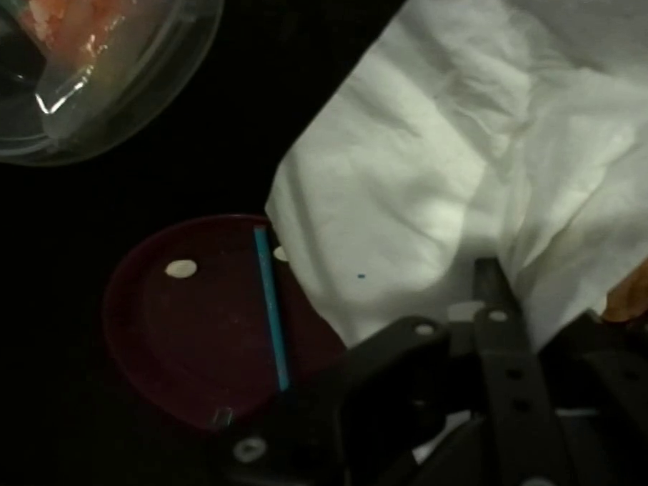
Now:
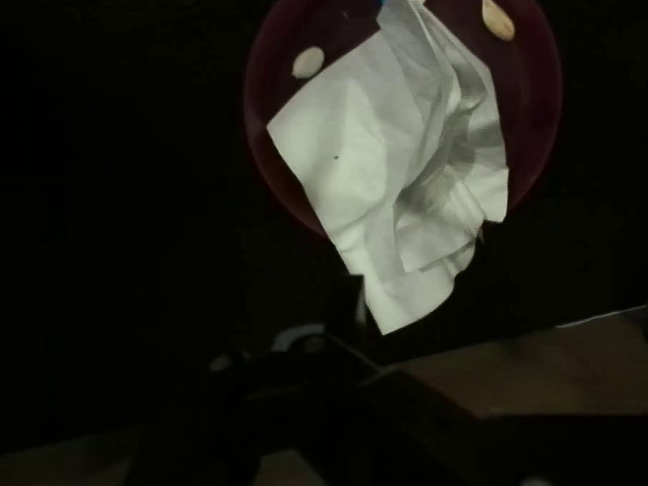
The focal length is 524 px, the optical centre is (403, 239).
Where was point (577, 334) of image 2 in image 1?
out of view
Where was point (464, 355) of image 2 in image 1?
out of view
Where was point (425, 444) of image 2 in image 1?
on the gripper
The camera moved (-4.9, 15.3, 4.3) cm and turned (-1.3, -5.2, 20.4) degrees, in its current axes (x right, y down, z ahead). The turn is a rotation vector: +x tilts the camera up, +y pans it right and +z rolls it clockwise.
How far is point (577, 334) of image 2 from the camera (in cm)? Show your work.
In image 1: out of view, so can't triangulate
Depth by eye ≈ 42.0 cm
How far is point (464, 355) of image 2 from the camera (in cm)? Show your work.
In image 1: out of view, so can't triangulate
Depth by eye ≈ 41.9 cm
